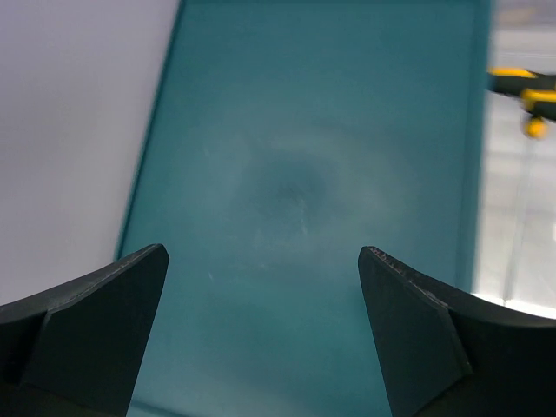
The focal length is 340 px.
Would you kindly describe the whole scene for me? The view looks down between two dark gripper fingers at a large, smooth teal surface with soft reflections on it. A plain pale grey area lies along the left, and part of a black and yellow object shows at the right edge over a light background. Much of the image is slightly blurry.
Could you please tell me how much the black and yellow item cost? I'm afraid the photo can't tell me what it cost.
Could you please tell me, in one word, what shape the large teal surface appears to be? Rectangular
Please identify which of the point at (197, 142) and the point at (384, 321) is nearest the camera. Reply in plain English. The point at (384, 321) sits closer.
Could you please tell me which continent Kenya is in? Kenya is in Africa.
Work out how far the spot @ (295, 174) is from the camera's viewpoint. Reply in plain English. About 228 mm from the camera.
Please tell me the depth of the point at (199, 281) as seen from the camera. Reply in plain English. Maybe 226 mm.
